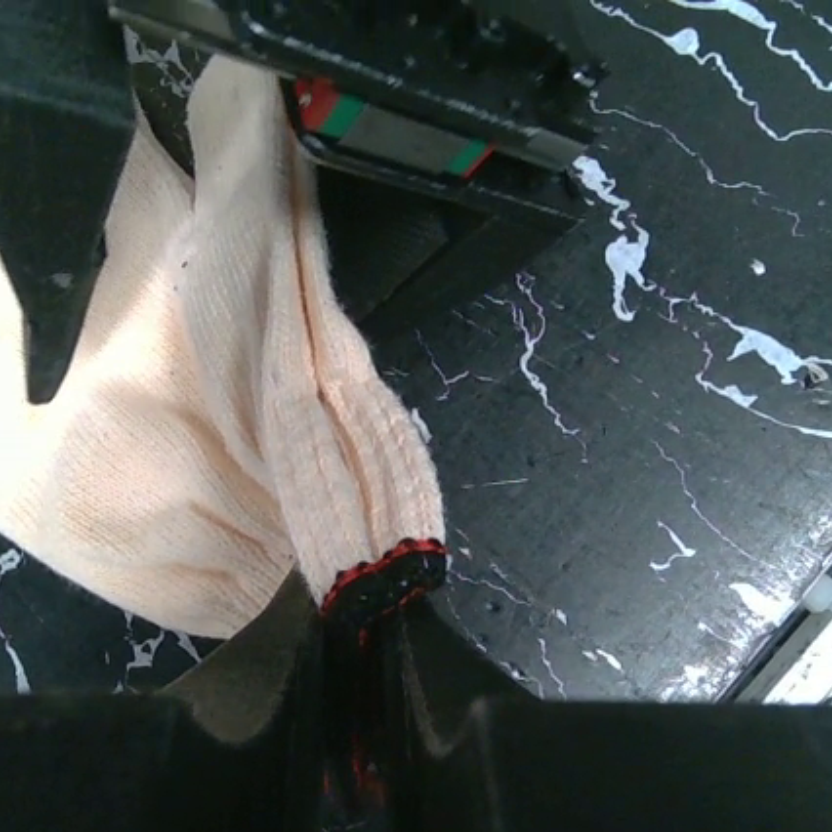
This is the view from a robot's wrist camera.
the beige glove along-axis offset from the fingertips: 0.03 m
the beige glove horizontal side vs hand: Left
